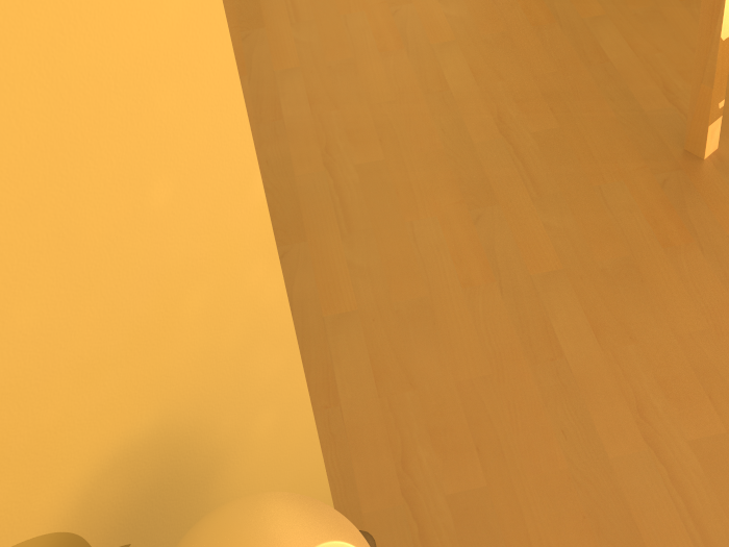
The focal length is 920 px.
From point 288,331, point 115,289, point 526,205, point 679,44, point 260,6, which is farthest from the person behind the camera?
point 260,6

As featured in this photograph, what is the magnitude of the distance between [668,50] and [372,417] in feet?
3.98

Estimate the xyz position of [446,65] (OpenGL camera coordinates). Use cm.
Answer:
(20, 50, -218)

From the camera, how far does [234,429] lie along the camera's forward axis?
1078 mm

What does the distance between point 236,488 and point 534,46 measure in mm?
1455

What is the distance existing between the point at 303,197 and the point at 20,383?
118 centimetres

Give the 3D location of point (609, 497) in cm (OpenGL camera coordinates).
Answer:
(37, -34, -139)

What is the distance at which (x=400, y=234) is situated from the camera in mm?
1804

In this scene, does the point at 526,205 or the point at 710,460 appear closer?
the point at 710,460

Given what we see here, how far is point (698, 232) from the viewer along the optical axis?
1.74 meters

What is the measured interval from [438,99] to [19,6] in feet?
5.05

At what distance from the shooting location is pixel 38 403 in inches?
31.0

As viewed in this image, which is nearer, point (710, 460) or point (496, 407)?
point (710, 460)

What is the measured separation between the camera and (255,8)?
243 centimetres

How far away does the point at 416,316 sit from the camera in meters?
1.66

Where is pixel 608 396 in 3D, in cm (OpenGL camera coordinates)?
(40, -20, -151)

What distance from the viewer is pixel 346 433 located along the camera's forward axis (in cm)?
150

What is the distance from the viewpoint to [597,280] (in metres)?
1.68

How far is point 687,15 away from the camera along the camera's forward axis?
2.24 meters

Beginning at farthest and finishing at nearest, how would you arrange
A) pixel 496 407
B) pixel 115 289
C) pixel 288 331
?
1. pixel 496 407
2. pixel 288 331
3. pixel 115 289

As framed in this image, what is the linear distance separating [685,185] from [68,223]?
1.41m

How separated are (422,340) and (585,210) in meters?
0.45

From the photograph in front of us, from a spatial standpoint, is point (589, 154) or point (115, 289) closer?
point (115, 289)
